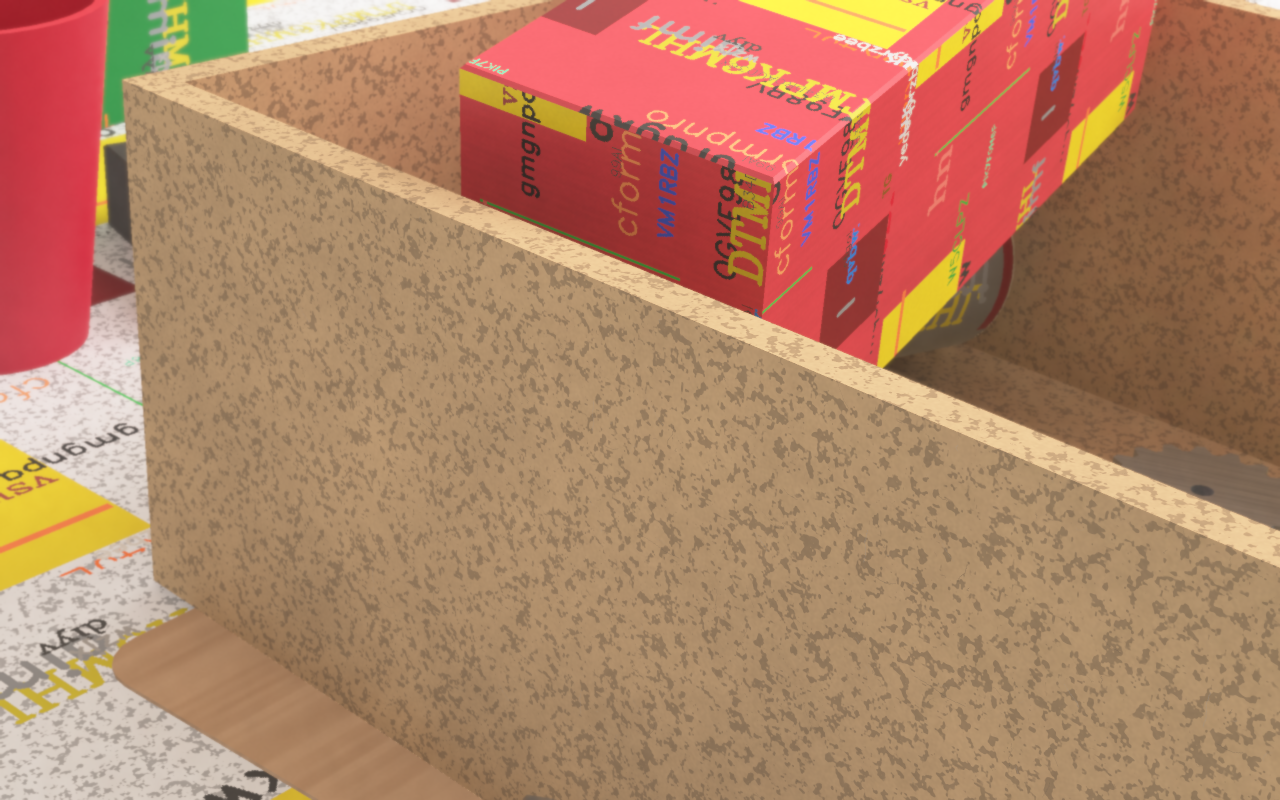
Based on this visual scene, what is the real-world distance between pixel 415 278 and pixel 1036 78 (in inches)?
6.19

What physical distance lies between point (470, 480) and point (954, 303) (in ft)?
0.687

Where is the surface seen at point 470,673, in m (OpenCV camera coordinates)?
(-0.033, 0.053, 0.399)

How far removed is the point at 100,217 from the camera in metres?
0.680

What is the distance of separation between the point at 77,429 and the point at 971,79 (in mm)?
261

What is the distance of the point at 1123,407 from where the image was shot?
57.9cm

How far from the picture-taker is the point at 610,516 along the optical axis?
0.356 m

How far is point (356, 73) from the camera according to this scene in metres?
0.458

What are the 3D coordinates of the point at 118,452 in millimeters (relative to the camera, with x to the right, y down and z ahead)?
(-135, 14, 534)

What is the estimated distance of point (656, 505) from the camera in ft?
1.139

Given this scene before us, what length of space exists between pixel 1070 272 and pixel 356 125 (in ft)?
0.720

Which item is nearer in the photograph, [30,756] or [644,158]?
[644,158]

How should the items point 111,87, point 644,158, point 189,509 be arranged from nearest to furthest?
point 644,158
point 189,509
point 111,87

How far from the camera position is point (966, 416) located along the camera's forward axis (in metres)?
0.302

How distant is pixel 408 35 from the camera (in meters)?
0.465

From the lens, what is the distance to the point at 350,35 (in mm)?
460

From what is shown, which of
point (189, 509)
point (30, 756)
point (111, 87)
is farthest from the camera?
point (111, 87)

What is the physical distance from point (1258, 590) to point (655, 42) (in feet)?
0.560

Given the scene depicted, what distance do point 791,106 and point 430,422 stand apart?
89 mm

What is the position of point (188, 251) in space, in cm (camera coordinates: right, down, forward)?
(-9.3, -3.1, 42.5)

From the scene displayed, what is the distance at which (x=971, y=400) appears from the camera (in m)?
0.578

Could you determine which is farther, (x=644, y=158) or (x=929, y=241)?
(x=929, y=241)

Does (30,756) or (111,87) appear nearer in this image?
(30,756)
